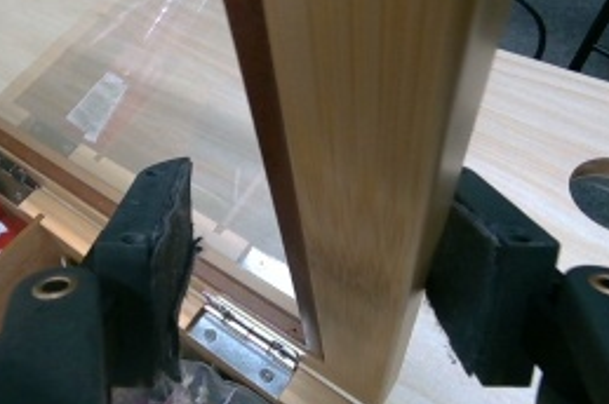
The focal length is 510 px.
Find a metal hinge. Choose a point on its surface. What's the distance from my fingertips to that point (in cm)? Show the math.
Where the fingertips would meet: pixel (295, 191), depth: about 11.2 cm
Metal hinge: pixel (226, 332), depth: about 17.3 cm
Ahead = object depth - fingertip depth = 17.3 - 11.2 = 6.1 cm
Right of the fingertips: about -1.8 cm
Down from the fingertips: about 5.2 cm
Total distance = sqrt(ahead^2 + right^2 + down^2) = sqrt(6.1^2 + (-1.8)^2 + 5.2^2) = 8.2 cm
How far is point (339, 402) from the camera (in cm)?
15.5
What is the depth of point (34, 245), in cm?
21.3
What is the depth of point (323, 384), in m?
0.16
